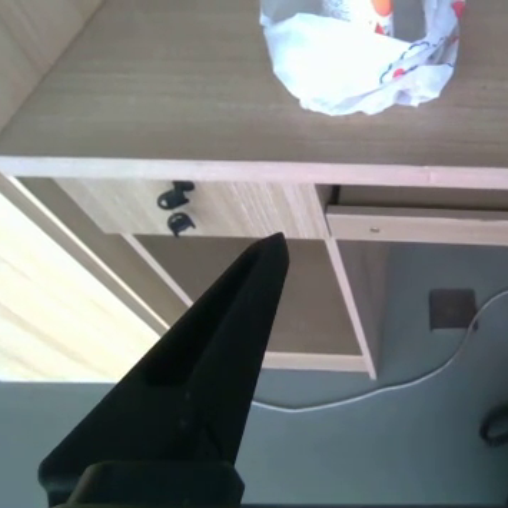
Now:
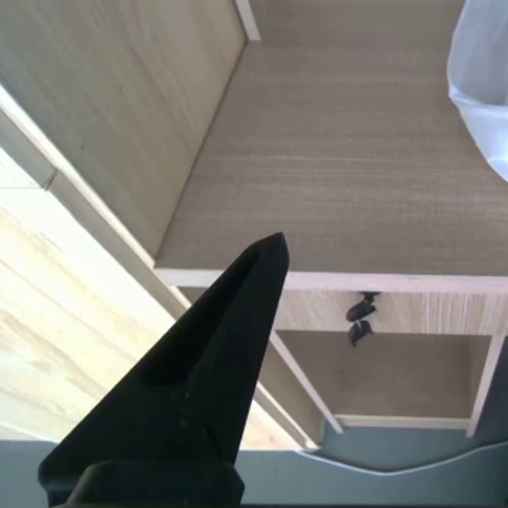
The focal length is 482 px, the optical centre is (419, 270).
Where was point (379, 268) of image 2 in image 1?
[175, 155]
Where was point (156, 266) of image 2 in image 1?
out of view
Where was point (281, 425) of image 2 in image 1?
hidden
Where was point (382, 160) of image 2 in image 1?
[204, 79]
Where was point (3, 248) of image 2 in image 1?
out of view
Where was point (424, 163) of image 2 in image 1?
[238, 81]
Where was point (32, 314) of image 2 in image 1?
out of view
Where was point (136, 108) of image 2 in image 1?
out of view
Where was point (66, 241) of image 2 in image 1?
out of view
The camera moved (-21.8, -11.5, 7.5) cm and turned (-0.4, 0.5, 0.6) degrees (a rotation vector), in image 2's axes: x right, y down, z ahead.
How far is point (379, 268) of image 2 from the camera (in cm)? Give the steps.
In image 1: (175, 155)
Lens distortion: small
Without the rotation = (175, 155) rotated by (0.4, -0.5, -0.6) degrees = (168, 154)
Disparity in x = 168 - 379 = -211 px
Pixels from centre = 168 - 419 = -251 px
Depth = (focal length * move right - pixels from centre * move ahead) / disparity = (482 * (-21.8) - (-251) * 7.5) / (-211) = (-10507.6 - (-1882.5)) / (-211) = -8625.1 / (-211) = 40.9 cm
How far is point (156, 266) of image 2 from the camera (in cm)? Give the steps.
In image 1: out of view, so can't triangulate
Estimated depth ≈ 40.6 cm
